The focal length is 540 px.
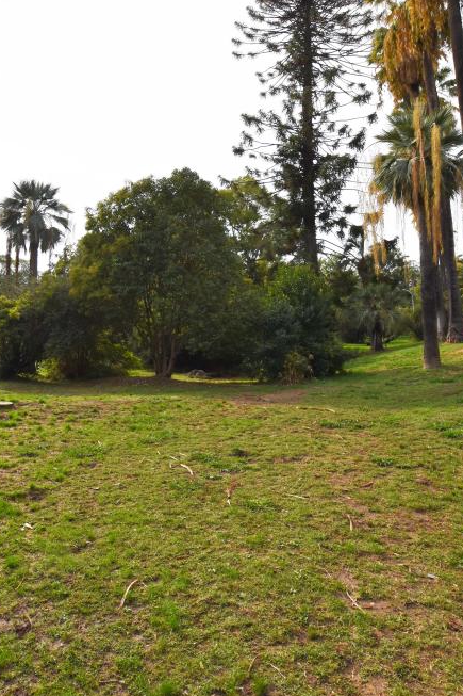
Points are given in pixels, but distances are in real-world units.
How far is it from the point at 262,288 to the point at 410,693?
736 inches

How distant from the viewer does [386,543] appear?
5202 millimetres

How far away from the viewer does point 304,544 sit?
17.0 feet

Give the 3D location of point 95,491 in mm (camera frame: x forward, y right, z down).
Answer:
(6652, -1632, 1696)

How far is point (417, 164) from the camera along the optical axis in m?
16.2

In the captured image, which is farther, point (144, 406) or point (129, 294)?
point (129, 294)

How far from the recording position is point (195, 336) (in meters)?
18.0

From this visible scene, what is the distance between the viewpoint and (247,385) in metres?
17.6

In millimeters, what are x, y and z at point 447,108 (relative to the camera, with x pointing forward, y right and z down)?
(17119, 7087, -7872)

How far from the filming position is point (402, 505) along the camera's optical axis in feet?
19.8

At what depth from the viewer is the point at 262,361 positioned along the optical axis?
18.3 meters

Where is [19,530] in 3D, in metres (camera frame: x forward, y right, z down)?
(5.53, -2.10, 1.78)

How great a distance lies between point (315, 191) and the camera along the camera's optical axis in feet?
94.7

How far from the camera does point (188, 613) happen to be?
4.17 meters

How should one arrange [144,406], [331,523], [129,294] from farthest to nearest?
[129,294] > [144,406] > [331,523]

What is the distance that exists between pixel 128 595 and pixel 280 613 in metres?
1.20

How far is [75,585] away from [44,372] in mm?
17205

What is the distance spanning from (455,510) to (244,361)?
1298 cm

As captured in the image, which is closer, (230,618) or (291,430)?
(230,618)

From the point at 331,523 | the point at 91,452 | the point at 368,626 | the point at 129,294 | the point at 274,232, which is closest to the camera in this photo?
the point at 368,626

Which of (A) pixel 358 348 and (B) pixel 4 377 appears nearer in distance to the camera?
(B) pixel 4 377

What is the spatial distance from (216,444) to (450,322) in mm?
16539

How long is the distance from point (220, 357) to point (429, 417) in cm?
1236
